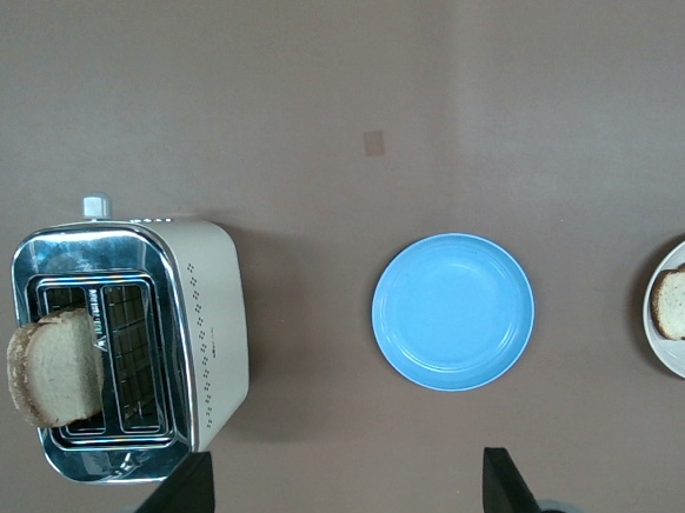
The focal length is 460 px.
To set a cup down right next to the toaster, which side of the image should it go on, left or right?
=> left
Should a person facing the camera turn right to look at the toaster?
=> yes
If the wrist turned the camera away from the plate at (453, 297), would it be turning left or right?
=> left
